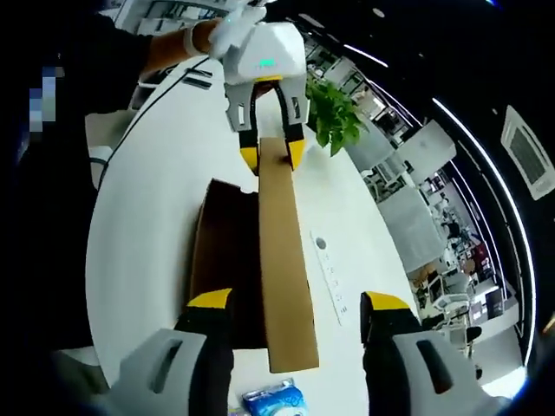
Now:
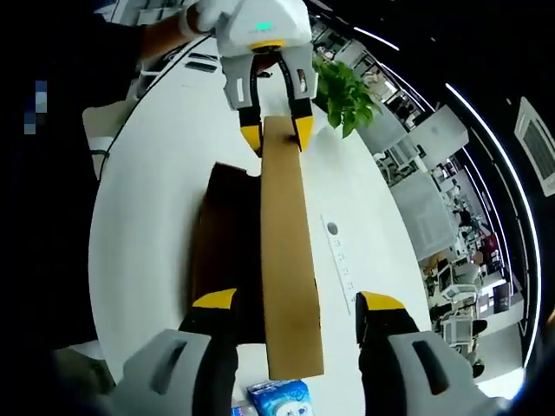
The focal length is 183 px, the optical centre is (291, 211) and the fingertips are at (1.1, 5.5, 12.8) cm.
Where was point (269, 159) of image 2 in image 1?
[265, 177]
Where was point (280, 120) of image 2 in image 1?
[274, 142]
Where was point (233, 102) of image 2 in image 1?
[234, 125]
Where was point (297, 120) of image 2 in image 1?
[290, 143]
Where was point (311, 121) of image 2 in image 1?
[303, 144]
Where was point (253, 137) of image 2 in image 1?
[251, 157]
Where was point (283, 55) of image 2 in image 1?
[280, 83]
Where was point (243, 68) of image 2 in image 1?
[244, 93]
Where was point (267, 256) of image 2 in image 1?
[266, 267]
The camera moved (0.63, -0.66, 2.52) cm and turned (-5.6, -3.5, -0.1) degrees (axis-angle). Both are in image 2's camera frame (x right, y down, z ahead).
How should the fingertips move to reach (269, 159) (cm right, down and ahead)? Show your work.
Match in image 1: (265, 177)
Lens distortion: small
Without the rotation = (265, 177) rotated by (5.6, 3.5, 0.1) degrees = (276, 158)
Parallax in x = 276 - 269 = 7 px, too small to triangulate
Depth ≈ 19.2 cm
Right of the camera ≈ -2.5 cm
Down from the camera ≈ -5.7 cm
From the fingertips = (right, down, depth) - fingertips = (-2.5, -5.7, 19.2) - (1.1, 5.5, 12.8) = (-3.6, -11.2, 6.4) cm
Between the fingers? no
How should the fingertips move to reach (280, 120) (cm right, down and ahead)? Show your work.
Match in image 1: (274, 142)
Lens distortion: small
Without the rotation = (274, 142) rotated by (5.6, 3.5, 0.1) degrees = (285, 121)
Parallax in x = 285 - 280 = 5 px, too small to triangulate
Depth ≈ 23.8 cm
Right of the camera ≈ -1.6 cm
Down from the camera ≈ -12.9 cm
From the fingertips = (right, down, depth) - fingertips = (-1.6, -12.9, 23.8) - (1.1, 5.5, 12.8) = (-2.7, -18.4, 11.0) cm
Between the fingers? no
